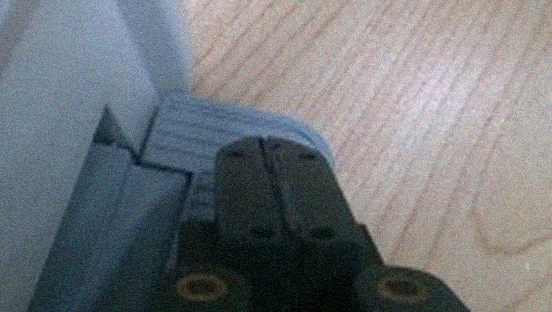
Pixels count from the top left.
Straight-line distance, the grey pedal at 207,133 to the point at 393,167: 4.1 cm.
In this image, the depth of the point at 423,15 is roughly 14.6 cm.
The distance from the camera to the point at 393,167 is 13.0 cm.
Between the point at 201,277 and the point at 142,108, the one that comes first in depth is the point at 201,277.
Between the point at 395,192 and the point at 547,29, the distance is 5.2 cm.
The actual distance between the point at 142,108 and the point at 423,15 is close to 7.6 cm.
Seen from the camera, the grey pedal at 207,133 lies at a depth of 11.1 cm.
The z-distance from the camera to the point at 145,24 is 10.5 cm.
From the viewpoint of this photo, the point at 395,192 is 12.7 cm away.
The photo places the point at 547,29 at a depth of 14.2 cm.
